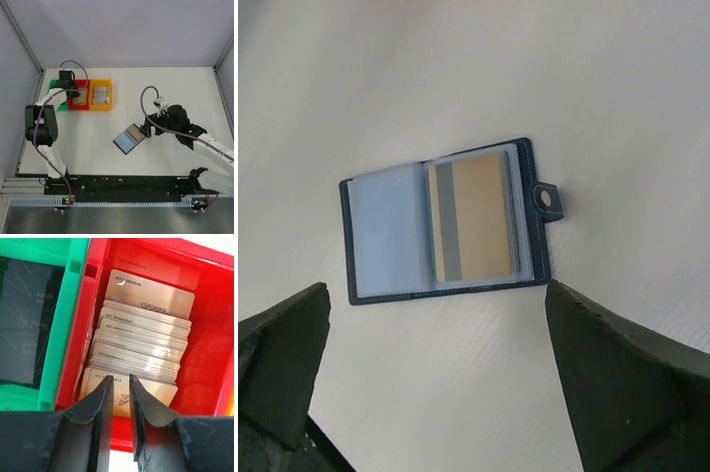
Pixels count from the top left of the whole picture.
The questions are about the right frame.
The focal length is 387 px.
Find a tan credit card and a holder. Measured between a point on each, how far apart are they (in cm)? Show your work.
Tan credit card: at (473, 219), depth ≈ 27.0 cm
Holder: at (384, 231), depth ≈ 29.7 cm
Difference in the image plane ≈ 6.7 cm
Depth difference = 29.7 - 27.0 = 2.7 cm
Total distance = √(difference in the image plane² + depth difference²) = √(6.7² + 2.7²) = 7.2 cm
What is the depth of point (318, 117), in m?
0.344
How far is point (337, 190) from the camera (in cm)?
32.8
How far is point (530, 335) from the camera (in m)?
0.258
